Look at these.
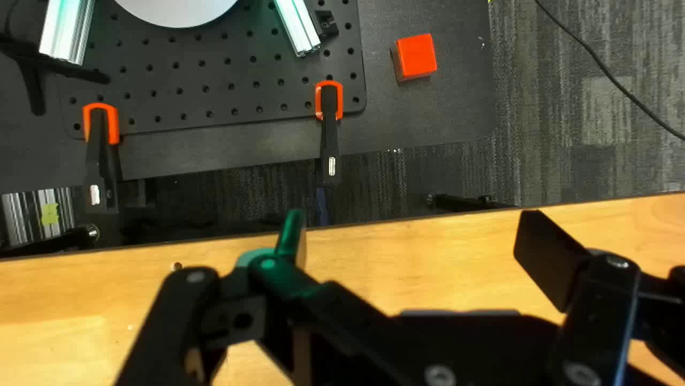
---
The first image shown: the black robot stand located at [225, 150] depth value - 41.8 cm
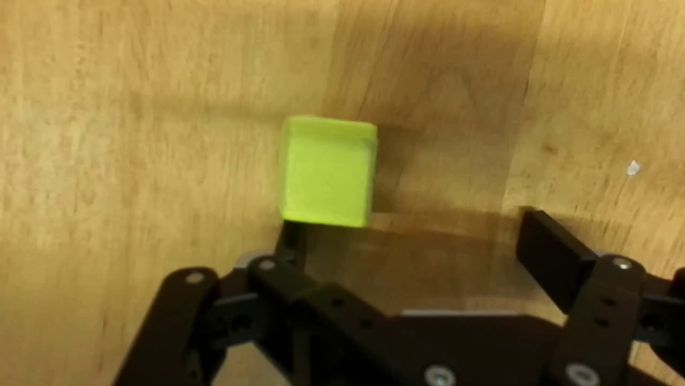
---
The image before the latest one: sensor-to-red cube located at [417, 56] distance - 41.3 cm
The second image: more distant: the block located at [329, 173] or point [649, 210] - Point [649, 210]
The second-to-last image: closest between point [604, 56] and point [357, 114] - Point [357, 114]
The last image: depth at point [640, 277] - 11.0 cm
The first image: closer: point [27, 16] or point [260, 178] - Point [27, 16]
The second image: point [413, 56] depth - 14.7 cm
